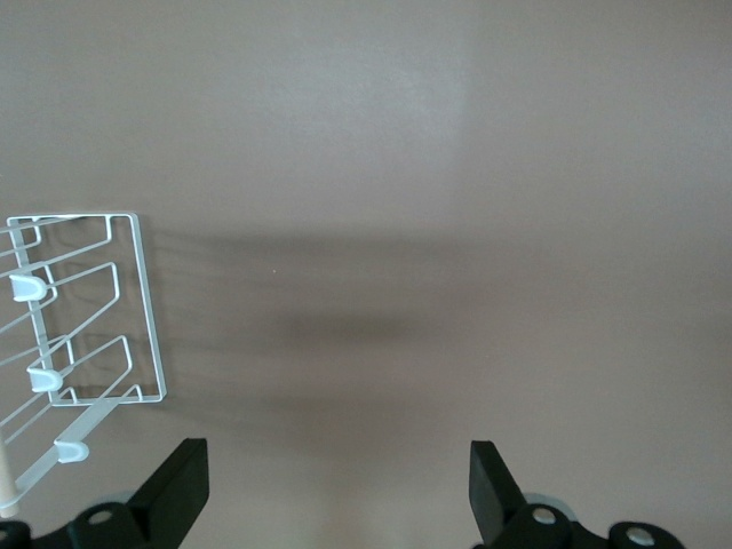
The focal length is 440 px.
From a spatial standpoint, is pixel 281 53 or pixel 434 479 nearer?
pixel 281 53

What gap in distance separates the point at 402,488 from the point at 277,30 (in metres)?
0.571

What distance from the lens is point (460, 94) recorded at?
464 millimetres

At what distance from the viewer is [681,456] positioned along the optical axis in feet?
1.956

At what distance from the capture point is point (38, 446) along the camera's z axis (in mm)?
556

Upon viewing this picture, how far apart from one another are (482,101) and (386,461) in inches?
17.88

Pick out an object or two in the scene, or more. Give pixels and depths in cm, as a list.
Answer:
- rack [97,309]: 51.2 cm

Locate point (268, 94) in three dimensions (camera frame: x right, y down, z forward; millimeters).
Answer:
(-105, -192, 457)

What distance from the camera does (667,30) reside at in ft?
1.489

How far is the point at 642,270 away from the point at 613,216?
3.08 inches

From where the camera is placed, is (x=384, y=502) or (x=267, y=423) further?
(x=384, y=502)

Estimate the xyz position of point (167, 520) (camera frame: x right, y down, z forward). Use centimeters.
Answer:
(-5.5, 6.6, 12.0)

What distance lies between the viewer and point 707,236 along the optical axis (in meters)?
0.515

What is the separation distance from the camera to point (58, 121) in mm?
457

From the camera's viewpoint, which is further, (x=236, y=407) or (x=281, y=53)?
(x=236, y=407)

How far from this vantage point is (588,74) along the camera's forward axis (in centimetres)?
46.2

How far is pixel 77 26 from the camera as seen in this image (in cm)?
43.4

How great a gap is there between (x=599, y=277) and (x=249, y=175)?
16.54 inches
